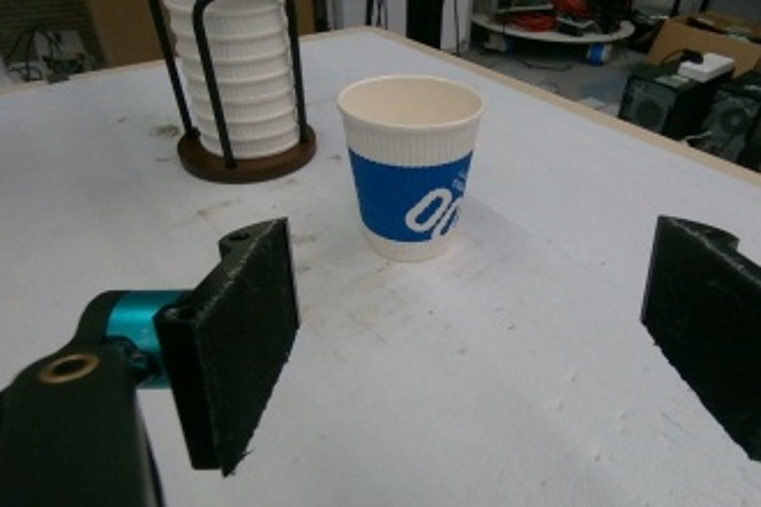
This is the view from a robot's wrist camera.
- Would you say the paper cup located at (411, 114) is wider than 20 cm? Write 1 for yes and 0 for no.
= 0
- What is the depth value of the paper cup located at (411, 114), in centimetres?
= 31.2
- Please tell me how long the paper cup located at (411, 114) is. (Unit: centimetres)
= 11.1
